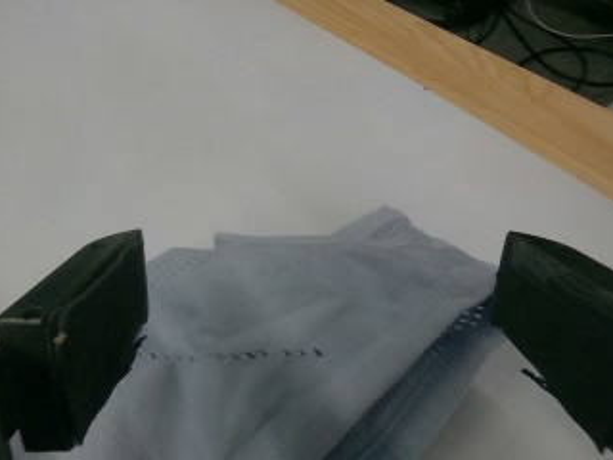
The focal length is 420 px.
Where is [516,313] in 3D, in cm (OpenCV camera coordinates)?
(4.2, 1.7, 8.7)

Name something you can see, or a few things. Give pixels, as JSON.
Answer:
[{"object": "cloth", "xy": [322, 317]}]

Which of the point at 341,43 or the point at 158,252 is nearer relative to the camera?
the point at 158,252

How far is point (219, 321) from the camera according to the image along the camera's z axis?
16.7 centimetres

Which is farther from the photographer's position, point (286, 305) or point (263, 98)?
point (263, 98)

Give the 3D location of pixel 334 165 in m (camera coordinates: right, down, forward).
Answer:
(0.016, -0.038, 0.251)

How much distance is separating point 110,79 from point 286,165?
16.4 cm

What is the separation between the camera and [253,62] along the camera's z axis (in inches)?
12.33

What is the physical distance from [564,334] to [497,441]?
0.11 metres

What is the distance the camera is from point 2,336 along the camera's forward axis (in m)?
0.06

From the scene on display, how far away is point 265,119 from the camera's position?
0.28 m

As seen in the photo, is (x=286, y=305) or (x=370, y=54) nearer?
(x=286, y=305)

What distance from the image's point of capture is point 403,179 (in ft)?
0.80

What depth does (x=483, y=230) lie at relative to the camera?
0.22 metres

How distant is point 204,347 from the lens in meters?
0.16

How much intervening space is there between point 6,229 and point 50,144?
0.07 m

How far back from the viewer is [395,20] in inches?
14.90

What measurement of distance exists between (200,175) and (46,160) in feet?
0.34
